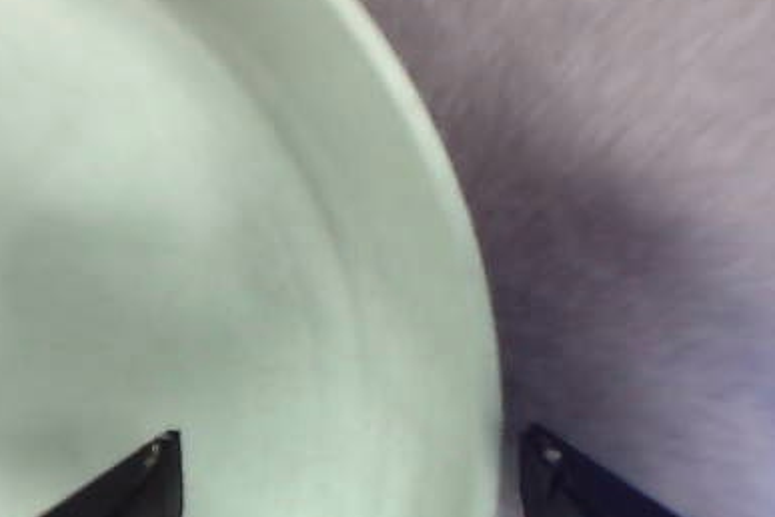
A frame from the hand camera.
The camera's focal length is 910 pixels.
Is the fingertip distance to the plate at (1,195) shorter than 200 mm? Yes
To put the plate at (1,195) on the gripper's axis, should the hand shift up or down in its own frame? Up
